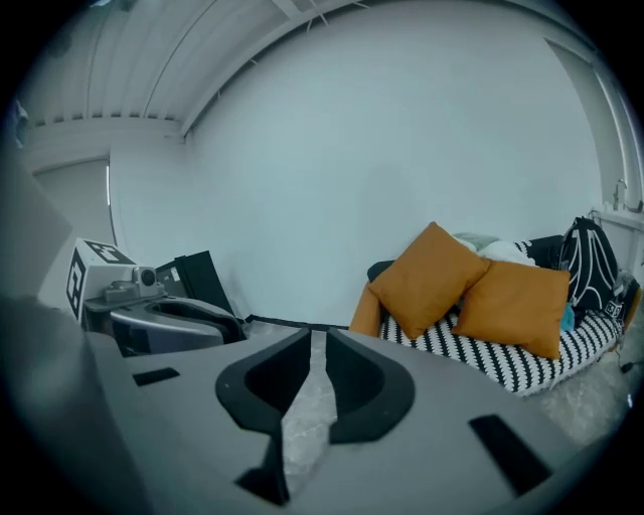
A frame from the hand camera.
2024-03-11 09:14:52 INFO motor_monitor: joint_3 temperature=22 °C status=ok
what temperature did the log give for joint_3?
the log gives 22 °C for joint_3.
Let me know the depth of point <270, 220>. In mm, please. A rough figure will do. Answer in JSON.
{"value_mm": 1181}
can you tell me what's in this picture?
it's a fisheye view past a grey and black gripper into a pale-walled room, with a sofa with orange cushions and a backpack on the right and a second gripper-like device with a patterned marker cube on the left.
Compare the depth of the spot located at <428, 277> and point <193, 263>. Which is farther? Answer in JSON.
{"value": "point <193, 263>"}
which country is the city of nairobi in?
nairobi is in kenya.
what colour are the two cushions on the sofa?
they're a brownish orange.
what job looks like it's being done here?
it's not clear, since the gripper in front is empty and doesn't seem to be working on anything yet.
